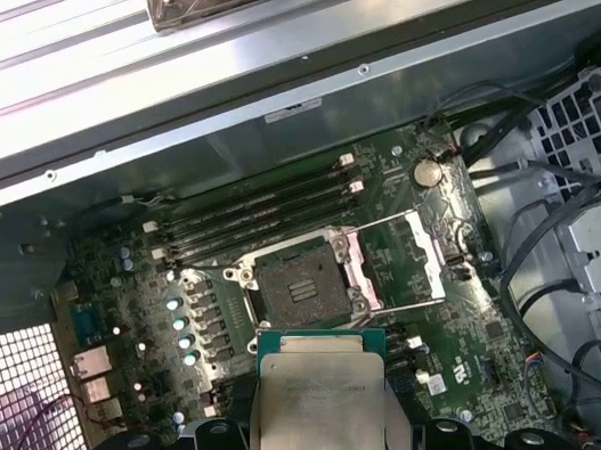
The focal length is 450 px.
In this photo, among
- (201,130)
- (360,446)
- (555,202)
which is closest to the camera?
(360,446)

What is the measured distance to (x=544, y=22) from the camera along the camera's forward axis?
19.0cm

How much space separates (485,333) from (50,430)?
0.289m

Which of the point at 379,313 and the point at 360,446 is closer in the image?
the point at 360,446

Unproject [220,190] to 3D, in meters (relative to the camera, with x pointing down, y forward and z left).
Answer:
(-0.025, 0.333, 0.059)

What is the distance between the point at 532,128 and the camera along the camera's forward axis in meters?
0.345

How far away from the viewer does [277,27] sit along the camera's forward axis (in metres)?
0.365

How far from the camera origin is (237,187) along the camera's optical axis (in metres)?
0.333

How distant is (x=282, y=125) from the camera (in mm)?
247

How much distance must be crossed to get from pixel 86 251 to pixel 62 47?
0.173 meters

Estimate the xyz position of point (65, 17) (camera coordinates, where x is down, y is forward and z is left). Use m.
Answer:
(-0.172, 0.368, 0.195)

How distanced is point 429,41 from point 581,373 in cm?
25.2

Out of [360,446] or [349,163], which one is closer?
[360,446]

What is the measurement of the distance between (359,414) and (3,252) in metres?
0.195

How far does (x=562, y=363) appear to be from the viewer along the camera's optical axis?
0.309m

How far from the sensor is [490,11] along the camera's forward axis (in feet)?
0.618

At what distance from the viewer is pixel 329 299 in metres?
0.325

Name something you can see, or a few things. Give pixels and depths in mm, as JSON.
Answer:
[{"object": "flat square silver-beige metal cpu", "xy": [318, 409], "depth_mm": 155}]
